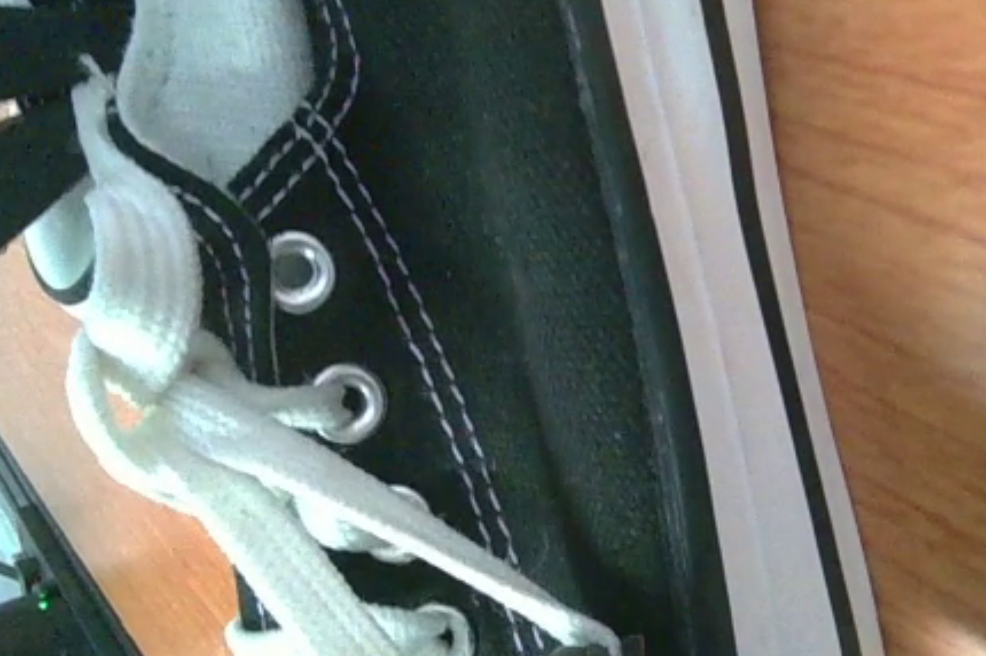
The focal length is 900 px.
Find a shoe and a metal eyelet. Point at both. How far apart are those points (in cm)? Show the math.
Shoe: pixel (448, 317), depth ≈ 11.6 cm
Metal eyelet: pixel (306, 276), depth ≈ 11.9 cm
Gap across the image ≈ 2.0 cm
Depth gap = 11.9 - 11.6 = 0.3 cm
Distance = √(gap across the image² + depth gap²) = √(2.0² + 0.3²) = 2.0 cm
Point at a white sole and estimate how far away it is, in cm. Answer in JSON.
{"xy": [789, 631], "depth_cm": 9.5}
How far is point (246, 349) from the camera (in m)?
0.115
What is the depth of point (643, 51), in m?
0.088
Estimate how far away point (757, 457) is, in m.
0.094
